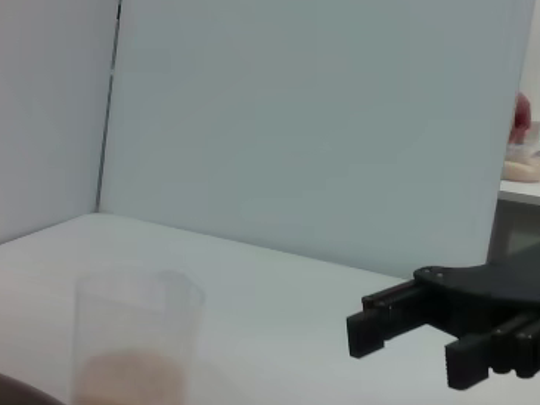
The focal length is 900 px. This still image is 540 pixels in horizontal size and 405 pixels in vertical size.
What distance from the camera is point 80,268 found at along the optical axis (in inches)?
30.10

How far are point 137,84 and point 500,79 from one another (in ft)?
1.189

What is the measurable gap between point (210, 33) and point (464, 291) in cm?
53.4

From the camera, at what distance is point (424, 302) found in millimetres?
445

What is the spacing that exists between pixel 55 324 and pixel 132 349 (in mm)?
188

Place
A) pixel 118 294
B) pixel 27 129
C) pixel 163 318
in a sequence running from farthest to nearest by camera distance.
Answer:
1. pixel 27 129
2. pixel 118 294
3. pixel 163 318

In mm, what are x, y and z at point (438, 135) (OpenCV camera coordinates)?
(158, -63, 845)

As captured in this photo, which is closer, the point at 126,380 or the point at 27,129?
the point at 126,380

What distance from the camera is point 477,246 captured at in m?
0.854

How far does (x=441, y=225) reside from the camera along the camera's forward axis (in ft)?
2.821

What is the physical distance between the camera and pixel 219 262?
84.0cm

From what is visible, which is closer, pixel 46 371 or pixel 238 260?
pixel 46 371

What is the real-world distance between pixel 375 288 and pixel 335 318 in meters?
0.103

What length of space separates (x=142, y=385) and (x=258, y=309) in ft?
0.844

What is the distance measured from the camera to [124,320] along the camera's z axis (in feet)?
1.521

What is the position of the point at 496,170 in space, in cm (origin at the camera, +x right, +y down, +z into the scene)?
(20.9, -3.0, 83.8)

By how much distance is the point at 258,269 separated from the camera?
83.0 centimetres

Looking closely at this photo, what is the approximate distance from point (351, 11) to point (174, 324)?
464mm

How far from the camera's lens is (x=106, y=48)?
2.978 feet

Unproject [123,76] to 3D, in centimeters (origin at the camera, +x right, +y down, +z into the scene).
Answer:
(-15.3, -13.2, 92.8)

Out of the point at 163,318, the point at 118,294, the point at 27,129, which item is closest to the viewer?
the point at 163,318

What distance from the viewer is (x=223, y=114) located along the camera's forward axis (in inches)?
35.55

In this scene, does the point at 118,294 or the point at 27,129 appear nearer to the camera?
the point at 118,294
